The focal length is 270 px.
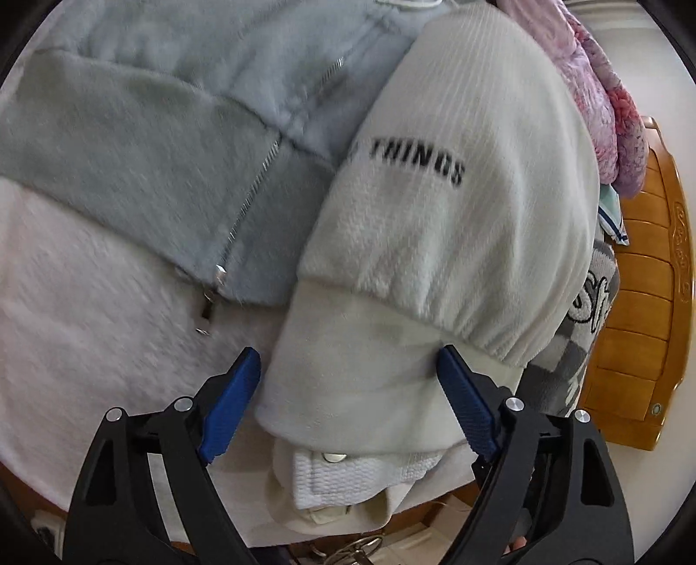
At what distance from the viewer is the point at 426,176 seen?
87mm

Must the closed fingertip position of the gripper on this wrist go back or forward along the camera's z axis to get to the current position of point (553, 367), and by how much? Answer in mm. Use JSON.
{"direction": "forward", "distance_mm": 109}

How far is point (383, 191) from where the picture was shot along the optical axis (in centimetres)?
9.0

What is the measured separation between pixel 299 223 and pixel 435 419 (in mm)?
117

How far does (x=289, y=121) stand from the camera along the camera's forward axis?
11.0cm

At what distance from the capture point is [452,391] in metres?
0.095

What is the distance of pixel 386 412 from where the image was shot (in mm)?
107

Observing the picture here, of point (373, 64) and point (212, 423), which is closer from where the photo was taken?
point (212, 423)

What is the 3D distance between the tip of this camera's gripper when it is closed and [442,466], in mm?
212

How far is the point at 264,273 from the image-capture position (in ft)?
0.374

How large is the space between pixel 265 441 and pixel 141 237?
0.398 feet

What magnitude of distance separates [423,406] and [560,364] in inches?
10.08

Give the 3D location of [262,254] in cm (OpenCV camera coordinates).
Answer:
(-3.7, -1.1, 11.3)

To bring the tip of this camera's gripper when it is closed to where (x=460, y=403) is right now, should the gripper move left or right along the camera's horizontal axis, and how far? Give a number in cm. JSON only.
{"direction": "right", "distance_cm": 4.3}

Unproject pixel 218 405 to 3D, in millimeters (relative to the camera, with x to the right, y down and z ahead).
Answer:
(-40, 39, 71)

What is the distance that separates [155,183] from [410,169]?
10.2 centimetres

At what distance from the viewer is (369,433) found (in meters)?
0.105

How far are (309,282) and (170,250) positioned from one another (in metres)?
0.060

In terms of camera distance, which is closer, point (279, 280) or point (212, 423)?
point (212, 423)

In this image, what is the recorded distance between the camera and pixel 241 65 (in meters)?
0.092

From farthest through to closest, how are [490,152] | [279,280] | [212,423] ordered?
[279,280] → [490,152] → [212,423]

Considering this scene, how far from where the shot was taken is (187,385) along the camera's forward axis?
0.327 ft

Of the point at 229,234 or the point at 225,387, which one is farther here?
the point at 229,234

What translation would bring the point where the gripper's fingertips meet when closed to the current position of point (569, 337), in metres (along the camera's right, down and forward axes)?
(0.272, 0.033, 0.108)

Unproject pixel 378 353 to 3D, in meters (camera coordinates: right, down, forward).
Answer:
(0.012, 0.028, 0.100)

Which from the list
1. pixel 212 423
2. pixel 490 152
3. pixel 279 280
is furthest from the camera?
pixel 279 280
